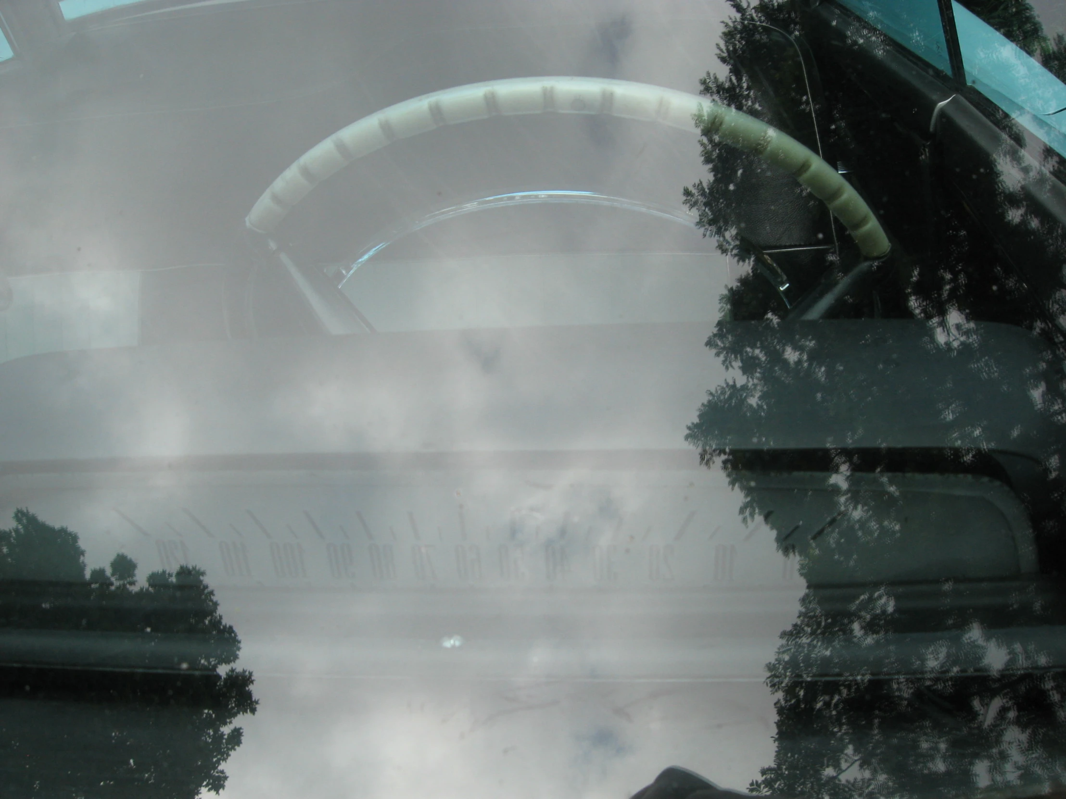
Given the spot at [886, 111] and the spot at [960, 454], return the one farther from the camera.
Answer:
the spot at [886, 111]
Is the spot at [576, 514] nearer the camera than the padded steering wheel cover is? True or false?
Answer:
true
Does the spot at [1043, 54] sit beyond the 90cm mark from the camera? True or false?
Answer:
false
Let me check the distance from the padded steering wheel cover at [570, 105] to the spot at [960, 454]. Report lengths in cm.
Answer:
31.4cm
